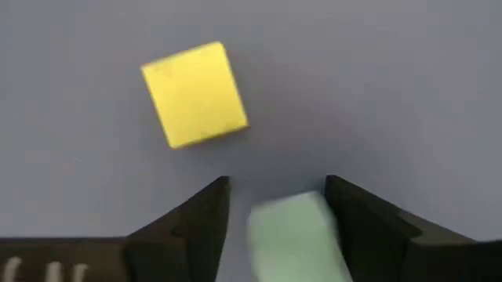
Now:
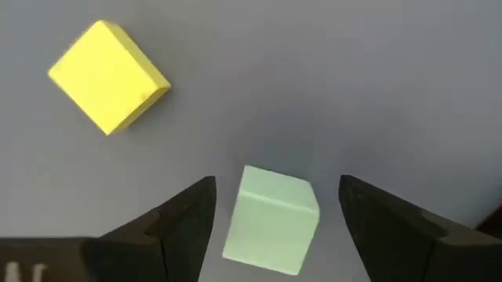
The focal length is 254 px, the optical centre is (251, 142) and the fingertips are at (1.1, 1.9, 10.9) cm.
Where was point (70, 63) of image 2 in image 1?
[172, 71]
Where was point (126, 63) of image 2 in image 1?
[225, 92]
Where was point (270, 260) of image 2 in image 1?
out of view
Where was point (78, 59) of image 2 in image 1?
[181, 70]
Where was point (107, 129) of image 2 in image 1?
[174, 142]
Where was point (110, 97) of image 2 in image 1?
[194, 115]
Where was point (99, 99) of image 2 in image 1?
[181, 113]
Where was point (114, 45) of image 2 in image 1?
[221, 71]
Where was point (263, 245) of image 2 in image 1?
out of view
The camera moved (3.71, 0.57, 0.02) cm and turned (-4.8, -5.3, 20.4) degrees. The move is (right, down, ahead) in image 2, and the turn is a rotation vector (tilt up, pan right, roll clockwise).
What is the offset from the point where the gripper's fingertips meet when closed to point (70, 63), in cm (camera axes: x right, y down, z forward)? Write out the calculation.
Match in image 1: (172, 71)
Lens distortion: small
With the camera's turn undone = (172, 71) rotated by (4.8, 5.3, -20.4) degrees = (172, 78)
Disparity in x = 172 − 70 = 102 px
Pixels from centre = 172 − 251 = -79 px
Depth = (focal length × move right − pixels from centre × move ahead) ÷ disparity = (254 × 3.71 − (-79) × 0.02) ÷ 102 = (942.34 − (-1.58)) ÷ 102 = 943.92 ÷ 102 = 9.3 cm
Right of the camera = (x − centre x) × depth ÷ focal length = (70 − 251) × 9.3 ÷ 254 = -6.6 cm
Down from the camera = (y − centre y) × depth ÷ focal length = (63 − 142) × 9.3 ÷ 254 = -2.9 cm
Offset = (right, down, depth) − fingertips = (-6.6, -2.9, 9.3) − (1.1, 1.9, 10.9) = (-7.7, -4.8, -1.6) cm
Would the fingertips close on that exact spot? no
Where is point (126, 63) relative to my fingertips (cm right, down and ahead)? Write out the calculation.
Match in image 1: (225, 92)
Lens distortion: small
With the camera's turn undone = (225, 92) rotated by (4.8, 5.3, -20.4) degrees = (228, 79)
Disparity in x = 228 − 126 = 102 px
Pixels from centre = 228 − 251 = -23 px
Depth = (focal length × move right − pixels from centre × move ahead) ÷ disparity = (254 × 3.71 − (-23) × 0.02) ÷ 102 = (942.34 − (-0.46)) ÷ 102 = 942.8 ÷ 102 = 9.2 cm
Right of the camera = (x − centre x) × depth ÷ focal length = (126 − 251) × 9.2 ÷ 254 = -4.5 cm
Down from the camera = (y − centre y) × depth ÷ focal length = (63 − 142) × 9.2 ÷ 254 = -2.9 cm
Offset = (right, down, depth) − fingertips = (-4.5, -2.9, 9.2) − (1.1, 1.9, 10.9) = (-5.6, -4.8, -1.7) cm
Would the fingertips close on that exact spot? no
